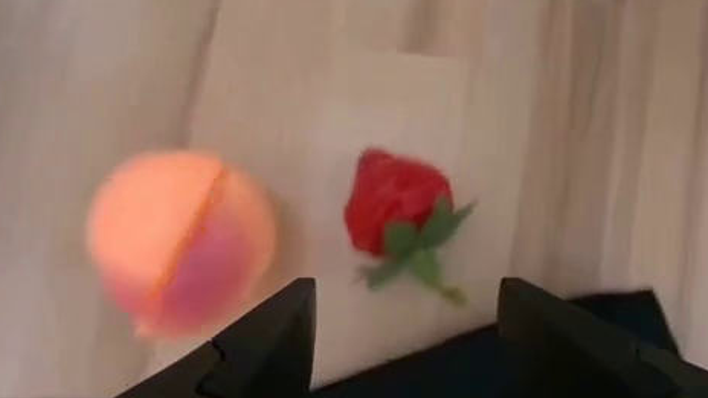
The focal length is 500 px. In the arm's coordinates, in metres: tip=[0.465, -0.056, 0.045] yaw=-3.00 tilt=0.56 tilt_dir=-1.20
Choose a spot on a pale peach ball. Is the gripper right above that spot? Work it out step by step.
Pale peach ball: at (182, 240)
Spot straight below the gripper: (424, 299)
Error right in the image ≈ -0.056 m
Error up in the image ≈ 0.013 m
Image right, in the arm's axes = (cos(yaw), sin(yaw)) = (cos(-3.00), sin(-3.00)) = (-0.990, -0.141)
Image up, in the arm's axes = (-sin(yaw), cos(yaw)) = (0.141, -0.990)
Move = error right × image right + error up × image up = -0.056 × (-0.990, -0.141) + 0.013 × (0.141, -0.990) = (0.057, -0.005) m
Goal = tip + move = (0.465, -0.056) + (0.057, -0.005) = (0.522, -0.061) m
Distance to move = √(0.057² + (-0.005)²) = 0.057 m
Lined up (within 0.02 m)? 0.057 ≥ 0.02, so no
